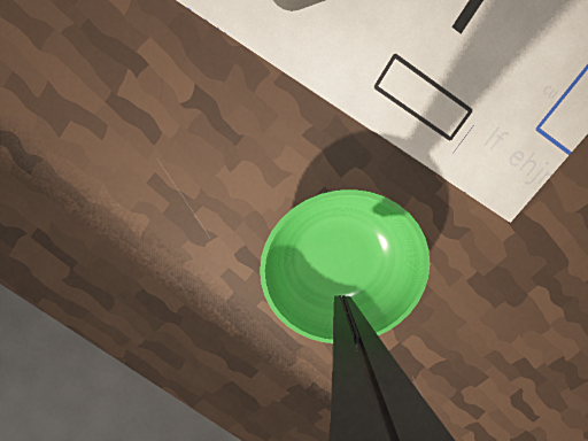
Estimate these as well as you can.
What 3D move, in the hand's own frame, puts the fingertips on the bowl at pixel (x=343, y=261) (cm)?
Right 1.0 cm, then up 0.2 cm, then forward 4.5 cm.

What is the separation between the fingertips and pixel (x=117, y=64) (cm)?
18.9 cm.

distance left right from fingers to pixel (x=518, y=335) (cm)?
Right 15.4 cm.

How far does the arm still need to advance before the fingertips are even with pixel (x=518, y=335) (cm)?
5.1 cm.

